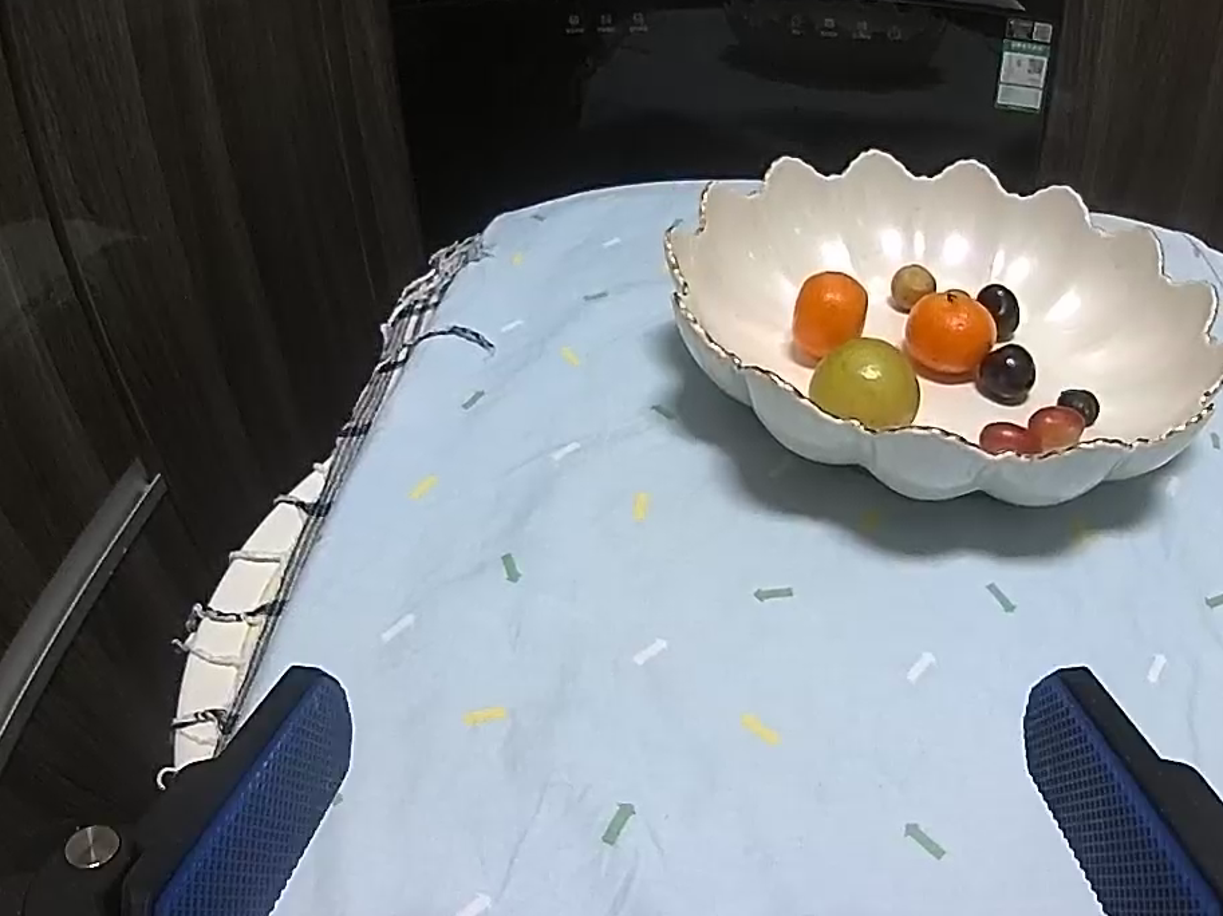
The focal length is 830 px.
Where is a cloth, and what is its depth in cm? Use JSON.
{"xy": [693, 903], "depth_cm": 21.3}
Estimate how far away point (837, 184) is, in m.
0.473
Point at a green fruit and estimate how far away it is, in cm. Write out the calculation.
Position in the image: (864, 383)
Endpoints: (819, 365), (919, 398)
Size in the image = sqrt((919 - 819)^2 + (398 - 365)^2) = 105 px
Actual size ≈ 4.5 cm
Distance from the camera = focal length * actual size / size in the image = 830 * 4.5 / 105 = 35.6 cm
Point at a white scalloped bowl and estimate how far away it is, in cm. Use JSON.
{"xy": [1109, 323], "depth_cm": 41.5}
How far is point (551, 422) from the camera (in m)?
0.384
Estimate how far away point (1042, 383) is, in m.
0.401
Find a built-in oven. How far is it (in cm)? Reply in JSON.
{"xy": [655, 32], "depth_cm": 62.7}
